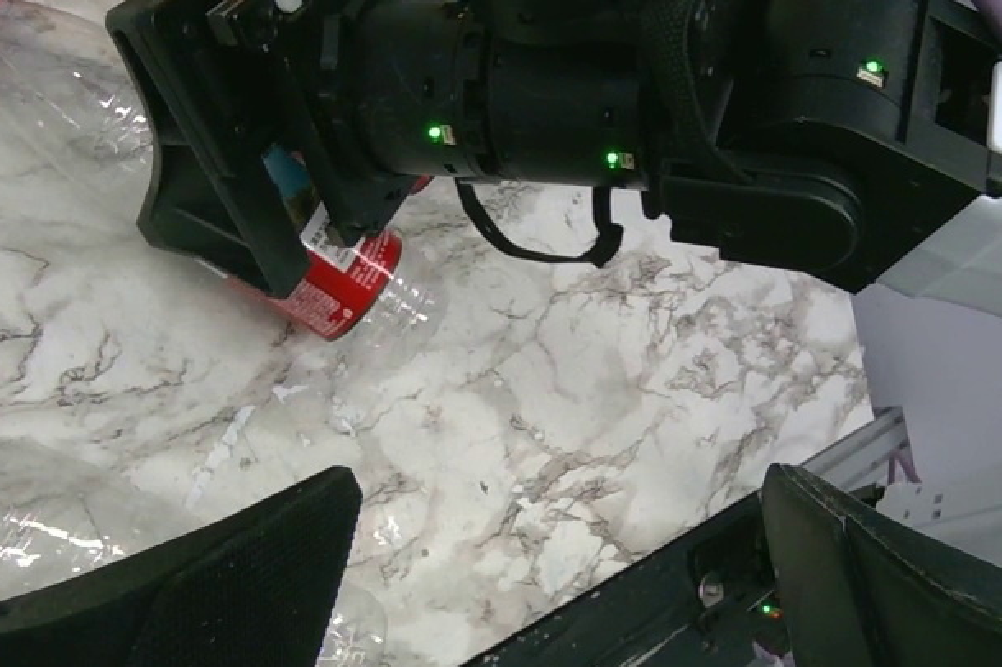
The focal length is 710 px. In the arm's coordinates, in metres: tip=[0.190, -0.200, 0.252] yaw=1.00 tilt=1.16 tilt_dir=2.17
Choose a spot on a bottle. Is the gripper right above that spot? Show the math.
Bottle: at (41, 59)
Where the gripper would land: (214, 481)
Error right in the picture ≈ -0.079 m
Error up in the picture ≈ 0.176 m
Picture right, in the arm's axes = (cos(yaw), sin(yaw)) = (cos(1.00), sin(1.00)) = (0.540, 0.841)
Picture up, in the arm's axes = (-sin(yaw), cos(yaw)) = (-0.841, 0.540)
Move = error right × picture right + error up × picture up = -0.079 × (0.540, 0.841) + 0.176 × (-0.841, 0.540) = (-0.191, 0.029) m
Target = tip + move = (0.190, -0.200) + (-0.191, 0.029) = (-0.001, -0.171) m
Distance to move = √((-0.191)² + 0.029²) = 0.193 m
Lined up (within 0.02 m)? 0.193 ≥ 0.02, so no
